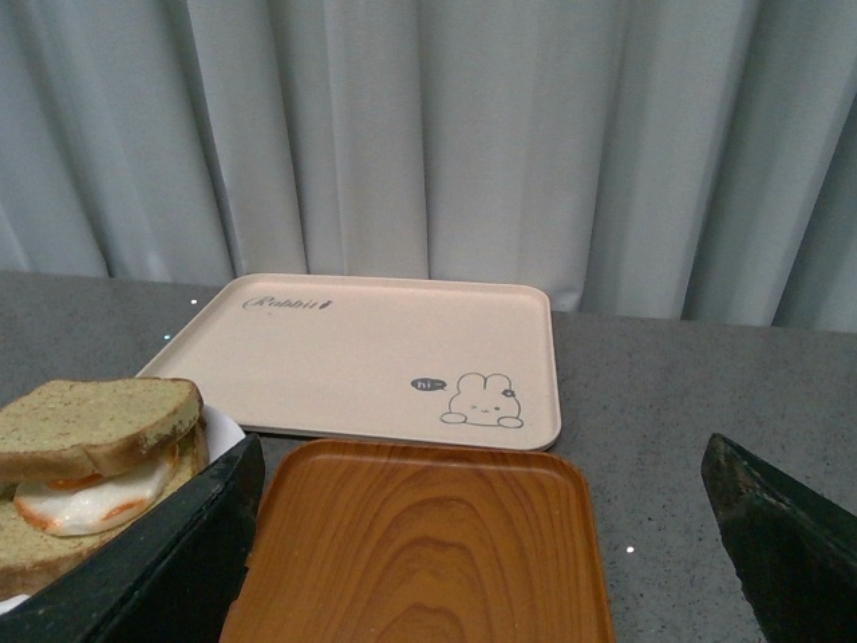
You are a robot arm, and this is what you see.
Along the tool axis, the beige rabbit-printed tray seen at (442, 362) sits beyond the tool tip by 35 cm.
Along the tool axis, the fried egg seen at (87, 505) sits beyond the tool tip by 13 cm.
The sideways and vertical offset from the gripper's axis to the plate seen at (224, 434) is 15 cm left and 18 cm down.
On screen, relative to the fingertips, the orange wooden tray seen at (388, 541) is lower.
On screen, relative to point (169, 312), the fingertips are lower.
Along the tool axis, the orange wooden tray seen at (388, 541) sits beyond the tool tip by 15 cm.
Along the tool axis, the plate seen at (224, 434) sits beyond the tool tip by 21 cm.
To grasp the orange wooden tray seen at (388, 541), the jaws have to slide left.
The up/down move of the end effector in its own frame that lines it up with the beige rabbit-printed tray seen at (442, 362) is 21 cm down.
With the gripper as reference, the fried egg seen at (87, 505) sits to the left.
